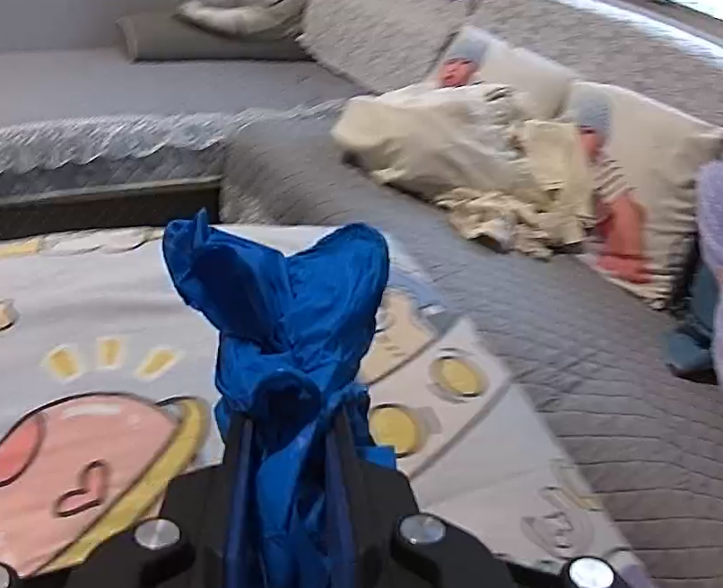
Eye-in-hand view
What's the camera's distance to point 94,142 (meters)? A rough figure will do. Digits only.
1.14
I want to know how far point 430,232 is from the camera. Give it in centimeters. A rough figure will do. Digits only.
95
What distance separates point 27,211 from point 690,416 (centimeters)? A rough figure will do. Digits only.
138
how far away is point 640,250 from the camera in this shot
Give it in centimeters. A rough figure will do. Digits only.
96
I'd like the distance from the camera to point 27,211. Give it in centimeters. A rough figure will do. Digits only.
111
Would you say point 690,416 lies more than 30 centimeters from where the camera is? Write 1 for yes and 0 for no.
1
